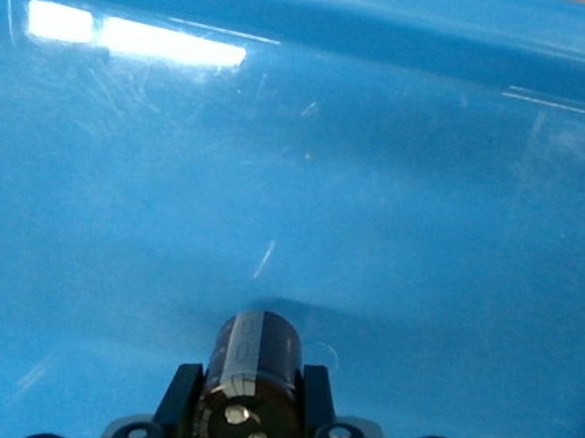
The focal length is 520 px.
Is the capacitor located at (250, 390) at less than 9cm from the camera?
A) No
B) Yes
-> A
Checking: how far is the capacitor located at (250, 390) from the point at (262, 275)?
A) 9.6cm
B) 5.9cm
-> B
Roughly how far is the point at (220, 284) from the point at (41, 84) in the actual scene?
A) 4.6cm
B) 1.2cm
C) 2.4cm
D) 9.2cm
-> D
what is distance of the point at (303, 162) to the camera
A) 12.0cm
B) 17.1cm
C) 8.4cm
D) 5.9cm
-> B
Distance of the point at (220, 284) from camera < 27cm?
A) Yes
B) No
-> A
